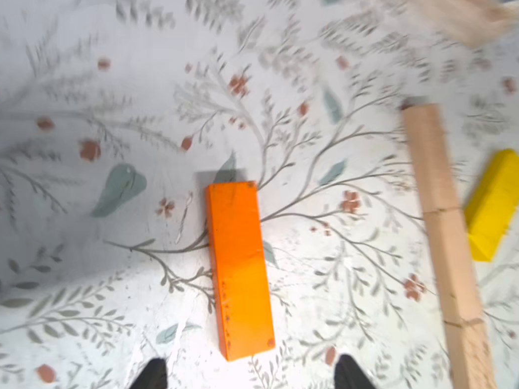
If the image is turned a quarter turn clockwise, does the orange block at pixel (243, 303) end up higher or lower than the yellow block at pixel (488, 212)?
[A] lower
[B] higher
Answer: [B] higher
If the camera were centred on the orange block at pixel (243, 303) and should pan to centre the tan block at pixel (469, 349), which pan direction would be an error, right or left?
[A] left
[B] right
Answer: [A] left
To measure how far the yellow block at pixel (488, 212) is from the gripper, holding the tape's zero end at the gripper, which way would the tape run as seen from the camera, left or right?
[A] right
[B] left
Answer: [A] right
